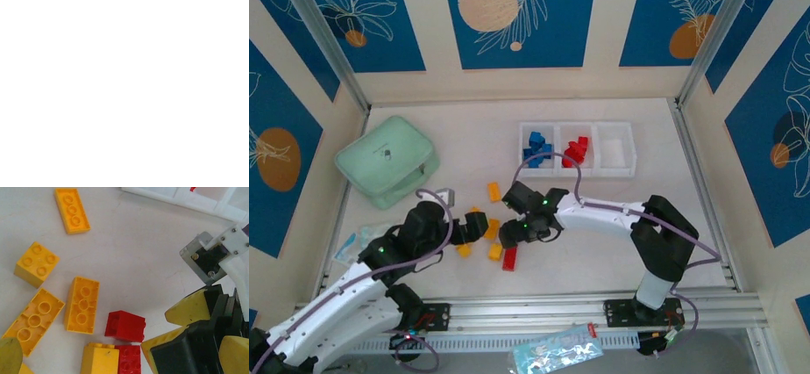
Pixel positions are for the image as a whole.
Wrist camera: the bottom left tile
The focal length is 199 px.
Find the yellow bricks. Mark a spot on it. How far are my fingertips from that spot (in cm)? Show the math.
Where the fingertips would meet: pixel (120, 347), depth ≈ 9.4 cm
Yellow bricks: pixel (82, 305), depth ≈ 23.5 cm
Forward = object depth - fingertip depth = 23.5 - 9.4 = 14.1 cm
Right of the fingertips ≈ -4.3 cm
Down from the fingertips ≈ 0.3 cm
Distance = √(forward² + right² + down²) = √(14.1² + (-4.3)² + 0.3²) = 14.7 cm
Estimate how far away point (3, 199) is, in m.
0.237
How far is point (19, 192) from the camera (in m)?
0.249
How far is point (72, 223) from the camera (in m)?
0.266
